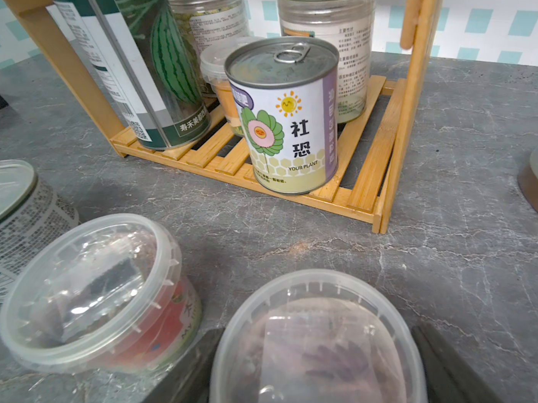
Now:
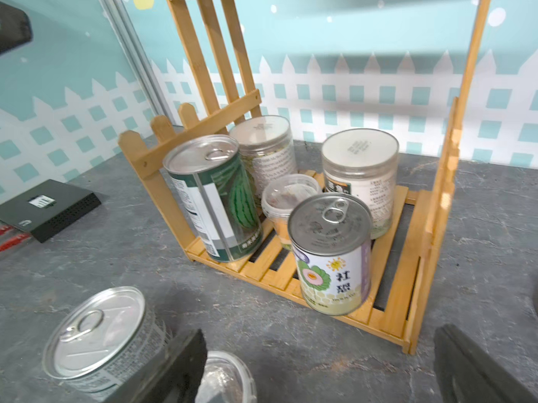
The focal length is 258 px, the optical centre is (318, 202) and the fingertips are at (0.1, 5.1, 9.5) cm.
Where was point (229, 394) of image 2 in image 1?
[141, 260]
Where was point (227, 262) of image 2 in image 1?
[164, 150]
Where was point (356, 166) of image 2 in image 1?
[321, 0]
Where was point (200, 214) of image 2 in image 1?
[112, 70]
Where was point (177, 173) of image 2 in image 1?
out of view
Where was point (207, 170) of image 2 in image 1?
out of view
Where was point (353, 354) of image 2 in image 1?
[315, 237]
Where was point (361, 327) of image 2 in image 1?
[325, 207]
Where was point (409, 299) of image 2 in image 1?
[381, 176]
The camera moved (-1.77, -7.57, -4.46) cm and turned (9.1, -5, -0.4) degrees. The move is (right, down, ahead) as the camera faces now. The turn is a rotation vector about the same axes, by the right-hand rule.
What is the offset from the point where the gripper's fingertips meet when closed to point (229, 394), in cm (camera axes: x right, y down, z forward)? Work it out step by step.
Same point in image 1: (141, 260)
Lens distortion: small, but non-square pixels can throw off triangulation
Depth ≈ 17.6 cm
Right of the camera ≈ -6.1 cm
Down from the camera ≈ 12.3 cm
Offset = (right, down, depth) - fingertips = (-6.1, 12.3, 17.6) - (0.1, 5.1, 9.5) = (-6.2, 7.2, 8.1) cm
If I closed now, would that point be between the fingertips? no
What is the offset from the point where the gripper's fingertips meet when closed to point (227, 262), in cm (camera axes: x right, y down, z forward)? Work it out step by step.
Same point in image 1: (164, 150)
Lens distortion: small, but non-square pixels can throw off triangulation
Depth ≈ 31.3 cm
Right of the camera ≈ -11.0 cm
Down from the camera ≈ 6.9 cm
Offset = (right, down, depth) - fingertips = (-11.0, 6.9, 31.3) - (0.1, 5.1, 9.5) = (-11.1, 1.8, 21.8) cm
If I closed now, would that point be between the fingertips? no
